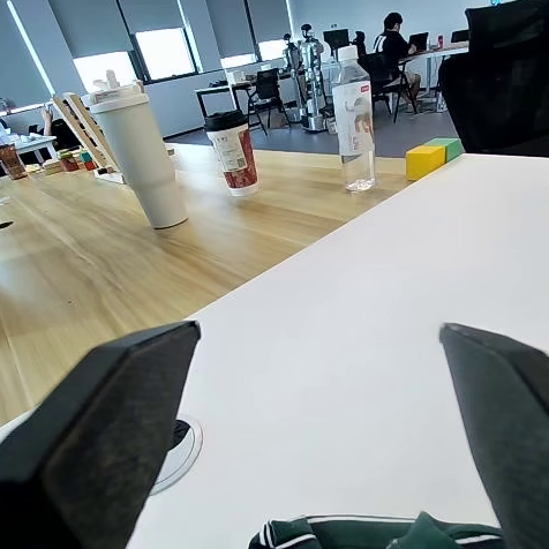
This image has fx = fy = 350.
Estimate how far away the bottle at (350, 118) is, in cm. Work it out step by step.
True span ≈ 5.7 cm
Edges: (334, 120), (371, 116)
Span in the image = √((371 − 334)² + (120 − 116)²) = 37 px
Depth = focal length × true span / span in the image = 350 × 5.7 / 37 = 53.9 cm
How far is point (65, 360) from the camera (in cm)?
33.0
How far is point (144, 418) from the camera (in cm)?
7.1
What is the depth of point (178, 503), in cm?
20.1
